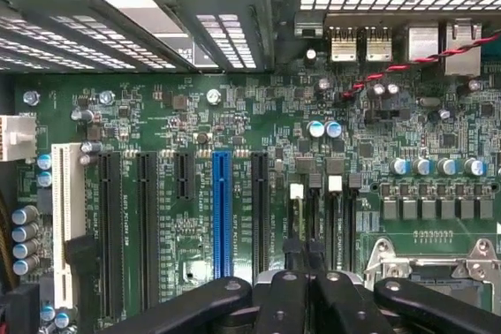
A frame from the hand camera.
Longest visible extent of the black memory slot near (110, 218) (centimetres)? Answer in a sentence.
The longest visible dimension of the black memory slot near (110, 218) is 8.8cm.
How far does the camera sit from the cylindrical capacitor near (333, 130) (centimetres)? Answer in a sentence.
The distance between the camera and the cylindrical capacitor near (333, 130) comes out to 18.2cm.
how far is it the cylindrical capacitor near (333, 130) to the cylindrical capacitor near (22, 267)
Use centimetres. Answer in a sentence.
A string stretched from the cylindrical capacitor near (333, 130) to the cylindrical capacitor near (22, 267) would measure 18.1cm.
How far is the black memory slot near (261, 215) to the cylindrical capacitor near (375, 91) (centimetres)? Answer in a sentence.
Taking depth into account, the black memory slot near (261, 215) and the cylindrical capacitor near (375, 91) are 8.8cm apart.
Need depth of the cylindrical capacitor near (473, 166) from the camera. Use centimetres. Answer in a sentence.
Measured from the camera, the cylindrical capacitor near (473, 166) is 18.2cm away.
